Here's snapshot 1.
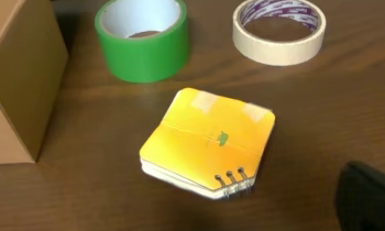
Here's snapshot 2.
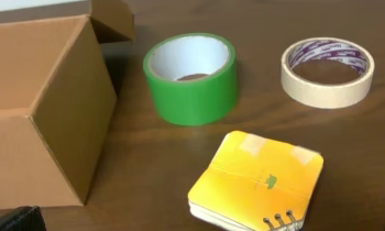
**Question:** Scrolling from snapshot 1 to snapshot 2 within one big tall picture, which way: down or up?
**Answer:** Up

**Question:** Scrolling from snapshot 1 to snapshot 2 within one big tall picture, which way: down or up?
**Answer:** Up

